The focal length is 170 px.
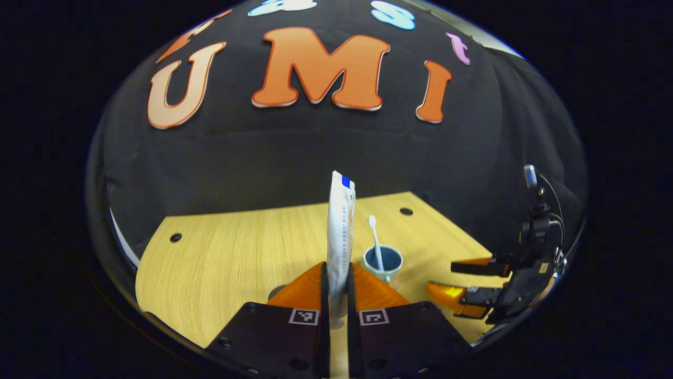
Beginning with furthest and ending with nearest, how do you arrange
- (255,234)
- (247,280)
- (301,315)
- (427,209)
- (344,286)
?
(427,209) > (255,234) > (247,280) > (344,286) > (301,315)

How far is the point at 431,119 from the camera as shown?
57.8cm

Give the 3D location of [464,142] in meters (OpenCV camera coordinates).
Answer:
(0.715, -0.315, 0.698)

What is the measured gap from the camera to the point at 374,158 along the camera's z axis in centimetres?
61.7

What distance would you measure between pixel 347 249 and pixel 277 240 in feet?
1.326

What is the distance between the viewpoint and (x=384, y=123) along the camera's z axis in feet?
1.769

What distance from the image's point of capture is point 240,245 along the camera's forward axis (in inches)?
16.23

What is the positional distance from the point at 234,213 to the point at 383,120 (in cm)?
66.6

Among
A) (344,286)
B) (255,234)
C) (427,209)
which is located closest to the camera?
(344,286)

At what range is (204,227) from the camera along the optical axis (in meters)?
0.446

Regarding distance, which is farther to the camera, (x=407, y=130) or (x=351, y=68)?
(x=407, y=130)

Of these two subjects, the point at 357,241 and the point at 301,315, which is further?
the point at 357,241

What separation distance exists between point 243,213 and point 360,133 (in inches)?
20.85

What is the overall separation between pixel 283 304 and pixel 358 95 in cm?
57.6

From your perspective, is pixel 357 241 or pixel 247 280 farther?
pixel 357 241

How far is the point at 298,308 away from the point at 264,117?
50.4 centimetres

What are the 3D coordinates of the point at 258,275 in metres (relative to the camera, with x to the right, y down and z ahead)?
(-0.187, 0.228, 0.331)

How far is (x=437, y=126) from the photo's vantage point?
60.5 cm

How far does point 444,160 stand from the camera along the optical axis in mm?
734

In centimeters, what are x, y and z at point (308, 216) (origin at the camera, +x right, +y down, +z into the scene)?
(-9.7, 9.6, 58.6)

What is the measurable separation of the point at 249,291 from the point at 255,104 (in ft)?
1.796

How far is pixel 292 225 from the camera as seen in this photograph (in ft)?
1.738

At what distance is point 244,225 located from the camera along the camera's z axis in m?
0.498
